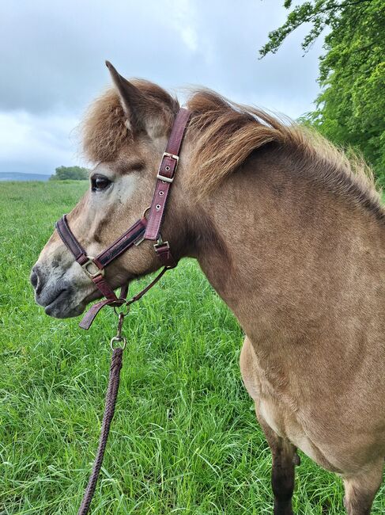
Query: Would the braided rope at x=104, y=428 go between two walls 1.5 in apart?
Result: yes
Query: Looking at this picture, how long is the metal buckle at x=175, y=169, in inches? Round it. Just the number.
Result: 2
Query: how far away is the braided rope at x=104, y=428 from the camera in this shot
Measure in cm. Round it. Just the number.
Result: 81
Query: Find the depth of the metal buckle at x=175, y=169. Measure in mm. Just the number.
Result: 740
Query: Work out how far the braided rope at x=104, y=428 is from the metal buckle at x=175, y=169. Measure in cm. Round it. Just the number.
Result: 54
